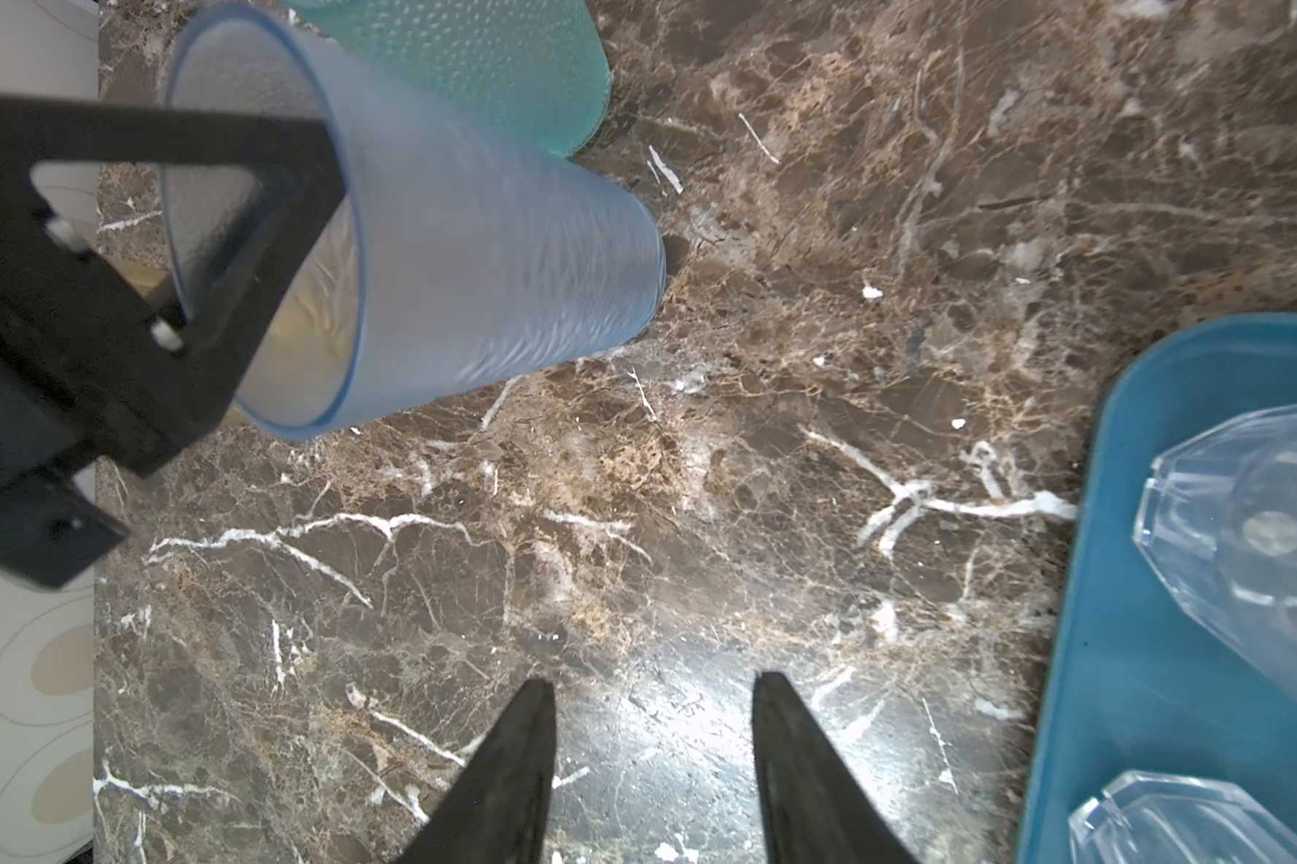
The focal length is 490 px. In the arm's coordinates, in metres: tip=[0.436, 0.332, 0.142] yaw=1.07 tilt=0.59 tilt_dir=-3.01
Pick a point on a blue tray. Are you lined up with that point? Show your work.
Blue tray: pixel (1156, 701)
Spot straight below the gripper: (763, 548)
Offset right in the image ≈ 0.130 m
Offset up in the image ≈ -0.035 m
Image right, in the arm's axes = (cos(yaw), sin(yaw)) = (cos(1.07), sin(1.07)) = (0.480, 0.877)
Image up, in the arm's axes = (-sin(yaw), cos(yaw)) = (-0.877, 0.480)
Move = offset right × image right + offset up × image up = 0.130 × (0.480, 0.877) + (-0.035) × (-0.877, 0.480) = (0.093, 0.097) m
New position = tip + move = (0.436, 0.332) + (0.093, 0.097) = (0.529, 0.429) m
Length of the move = √(0.093² + 0.097²) = 0.134 m
Lined up (within 0.02 m)? 0.134 ≥ 0.02, so no
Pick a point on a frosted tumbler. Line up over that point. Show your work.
Frosted tumbler: pixel (496, 47)
Spot straight below the gripper: (763, 548)
Offset right in the image ≈ -0.078 m
Offset up in the image ≈ 0.168 m
Image right, in the arm's axes = (cos(yaw), sin(yaw)) = (cos(1.07), sin(1.07)) = (0.480, 0.877)
Image up, in the arm's axes = (-sin(yaw), cos(yaw)) = (-0.877, 0.480)
Move = offset right × image right + offset up × image up = -0.078 × (0.480, 0.877) + 0.168 × (-0.877, 0.480) = (-0.185, 0.012) m
New position = tip + move = (0.436, 0.332) + (-0.185, 0.012) = (0.251, 0.344) m
Length of the move = √((-0.185)² + 0.012²) = 0.185 m
Lined up already (within 0.02 m)? 0.185 ≥ 0.02, so no
